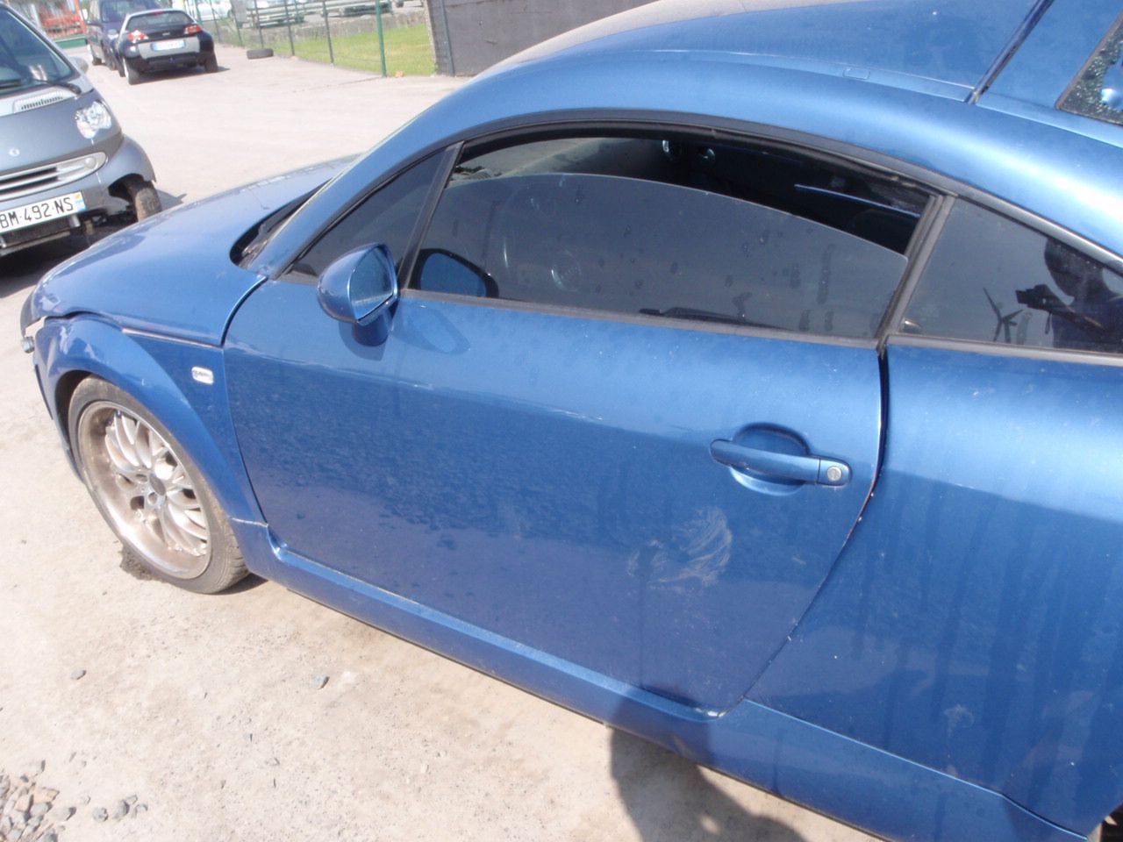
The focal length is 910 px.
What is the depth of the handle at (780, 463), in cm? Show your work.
Opposite edges: (710, 454), (849, 478)
True size ≈ 19.3 cm
Size in the image = √((849 - 710)² + (478 - 454)²) = 141 px
Depth = focal length × true size / size in the image = 910 × 19.3 / 141 = 124.6 cm
